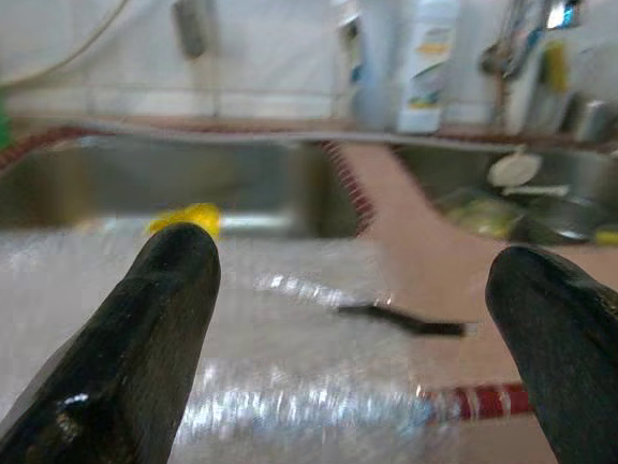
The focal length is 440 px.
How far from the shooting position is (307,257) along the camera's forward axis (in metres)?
0.33

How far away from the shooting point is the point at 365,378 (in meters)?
0.24

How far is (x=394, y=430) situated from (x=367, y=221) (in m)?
0.23

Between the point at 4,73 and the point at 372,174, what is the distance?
0.55 metres

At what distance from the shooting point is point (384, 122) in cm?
62.9

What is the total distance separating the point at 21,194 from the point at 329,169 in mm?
380

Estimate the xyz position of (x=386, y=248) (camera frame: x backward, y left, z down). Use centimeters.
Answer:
(-37.8, -6.8, 1.5)

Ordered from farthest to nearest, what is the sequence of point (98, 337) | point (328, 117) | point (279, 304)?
point (328, 117) > point (279, 304) > point (98, 337)

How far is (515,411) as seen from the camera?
241 mm

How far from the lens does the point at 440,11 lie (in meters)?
0.58

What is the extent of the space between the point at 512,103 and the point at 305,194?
1.176ft

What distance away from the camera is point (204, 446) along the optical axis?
0.21 m

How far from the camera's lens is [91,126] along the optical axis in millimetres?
614

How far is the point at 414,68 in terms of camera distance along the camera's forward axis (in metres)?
0.62

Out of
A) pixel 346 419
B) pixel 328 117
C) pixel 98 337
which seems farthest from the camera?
pixel 328 117

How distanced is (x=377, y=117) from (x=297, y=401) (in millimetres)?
476

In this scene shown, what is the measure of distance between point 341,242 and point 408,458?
0.17 metres

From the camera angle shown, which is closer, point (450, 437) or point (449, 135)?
point (450, 437)

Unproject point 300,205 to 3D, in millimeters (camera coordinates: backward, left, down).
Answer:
(-665, 12, -40)

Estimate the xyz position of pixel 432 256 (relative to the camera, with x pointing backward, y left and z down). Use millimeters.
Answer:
(-372, -108, 21)

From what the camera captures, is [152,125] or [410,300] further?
[152,125]

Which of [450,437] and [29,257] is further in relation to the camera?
[29,257]

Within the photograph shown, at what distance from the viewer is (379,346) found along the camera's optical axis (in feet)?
0.84
